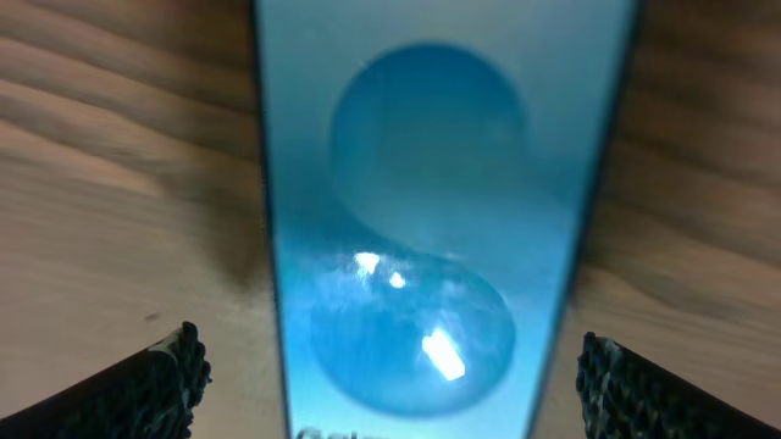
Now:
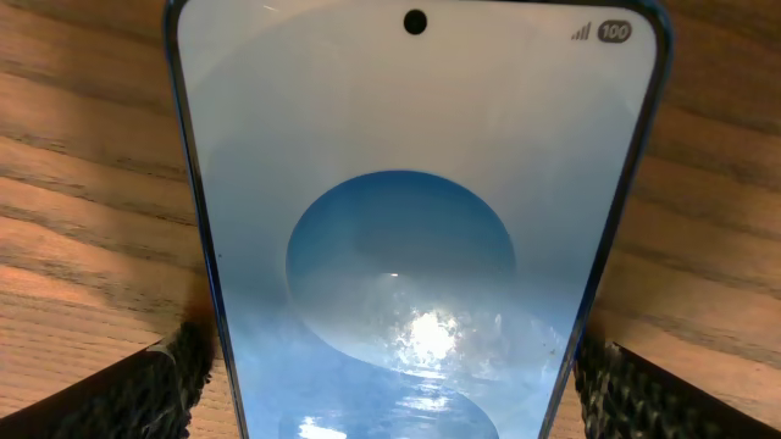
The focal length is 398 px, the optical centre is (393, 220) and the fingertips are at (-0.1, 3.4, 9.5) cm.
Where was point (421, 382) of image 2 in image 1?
[443, 264]
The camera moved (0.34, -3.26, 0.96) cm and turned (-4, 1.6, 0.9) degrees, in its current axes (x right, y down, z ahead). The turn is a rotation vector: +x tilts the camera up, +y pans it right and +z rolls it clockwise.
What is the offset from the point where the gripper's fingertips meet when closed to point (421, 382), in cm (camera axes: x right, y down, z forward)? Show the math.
Same point in image 1: (443, 264)
Lens distortion: small
Without the rotation = (443, 264) rotated by (4, -1.6, -0.9) degrees = (432, 235)
Disparity in y = 235 - 382 = -147 px
Pixels from centre = 235 - 220 = 15 px
Depth = (focal length * move down - pixels from centre * move ahead) / disparity = (398 * (-3.26) - 15 * 0.96) / (-147) = (-1297.48 - 14.4) / (-147) = -1311.88 / (-147) = 8.9 cm
Right of the camera = (x - centre x) * depth / focal length = (421 - 393) * 8.9 / 398 = 0.6 cm
Down from the camera = (y - centre y) * depth / focal length = (382 - 220) * 8.9 / 398 = 3.6 cm
From the fingertips = (right, down, depth) - fingertips = (0.6, 3.6, 8.9) - (-0.1, 3.4, 9.5) = (0.7, 0.2, -0.6) cm
Between the fingers? yes
